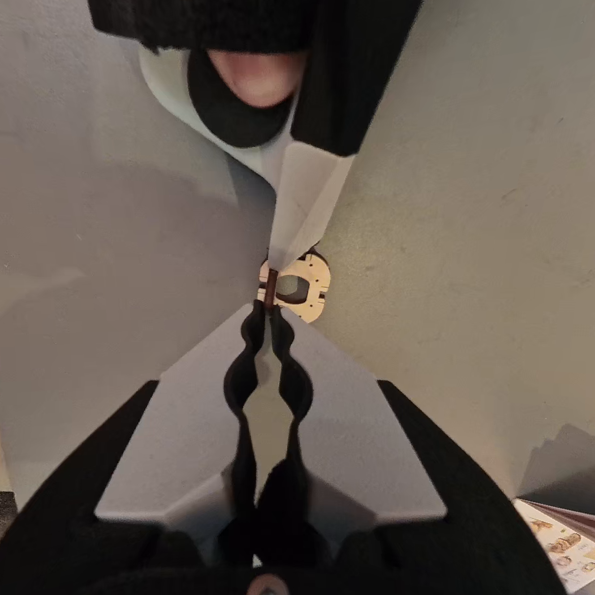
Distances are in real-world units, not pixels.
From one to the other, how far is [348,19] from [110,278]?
123 millimetres

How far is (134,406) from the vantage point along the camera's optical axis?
0.270 feet

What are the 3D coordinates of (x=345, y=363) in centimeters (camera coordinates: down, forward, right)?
(2.0, 10.2, 1.3)

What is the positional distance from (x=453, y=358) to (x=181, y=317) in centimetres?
13.8

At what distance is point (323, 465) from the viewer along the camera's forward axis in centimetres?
6.9

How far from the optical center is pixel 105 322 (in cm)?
15.1

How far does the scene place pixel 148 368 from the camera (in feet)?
0.531

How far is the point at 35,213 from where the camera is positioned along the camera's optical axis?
0.432 feet

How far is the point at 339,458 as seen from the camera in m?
0.071

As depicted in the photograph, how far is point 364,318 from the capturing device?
173mm

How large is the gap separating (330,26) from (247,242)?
0.089 m

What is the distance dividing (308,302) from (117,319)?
0.083 metres

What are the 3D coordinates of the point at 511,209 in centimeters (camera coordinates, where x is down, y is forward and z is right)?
(-3.5, 16.6, 8.9)

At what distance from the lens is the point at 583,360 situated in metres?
0.207

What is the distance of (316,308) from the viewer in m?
0.162

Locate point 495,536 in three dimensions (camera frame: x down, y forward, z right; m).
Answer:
(0.041, 0.058, 0.033)

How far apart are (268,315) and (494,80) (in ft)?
0.389
